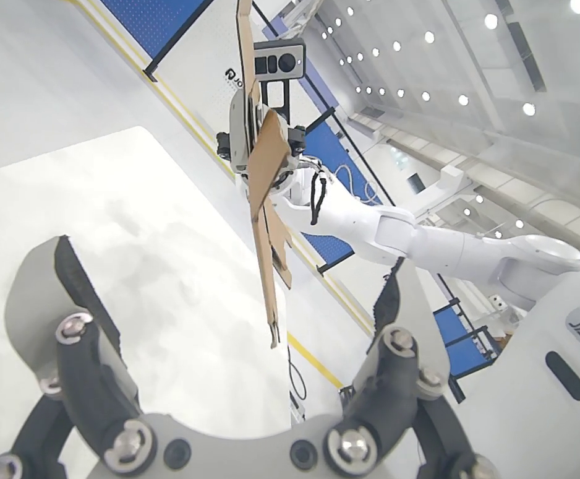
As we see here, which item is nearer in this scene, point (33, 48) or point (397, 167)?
point (33, 48)

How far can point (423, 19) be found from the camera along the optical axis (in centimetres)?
521.0

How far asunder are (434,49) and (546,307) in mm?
6573

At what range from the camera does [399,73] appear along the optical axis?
6.841 m

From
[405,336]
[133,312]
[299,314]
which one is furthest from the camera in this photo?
[299,314]

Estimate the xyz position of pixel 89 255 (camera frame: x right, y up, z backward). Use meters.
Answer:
(-0.252, -0.020, -0.338)

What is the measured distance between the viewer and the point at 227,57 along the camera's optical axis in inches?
105.76

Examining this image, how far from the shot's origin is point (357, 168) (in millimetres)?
3213

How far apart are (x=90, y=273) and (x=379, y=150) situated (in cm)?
689.7

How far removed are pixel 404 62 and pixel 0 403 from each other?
791.4cm

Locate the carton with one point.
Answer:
(265, 179)

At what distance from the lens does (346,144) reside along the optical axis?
3156mm

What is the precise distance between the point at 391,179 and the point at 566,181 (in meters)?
2.799

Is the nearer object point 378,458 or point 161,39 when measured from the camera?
point 378,458

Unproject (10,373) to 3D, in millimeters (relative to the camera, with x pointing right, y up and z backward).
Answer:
(-230, -111, -202)

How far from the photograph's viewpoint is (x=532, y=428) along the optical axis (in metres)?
0.393

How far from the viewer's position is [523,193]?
516.1cm

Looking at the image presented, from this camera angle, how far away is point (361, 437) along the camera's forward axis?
61 millimetres
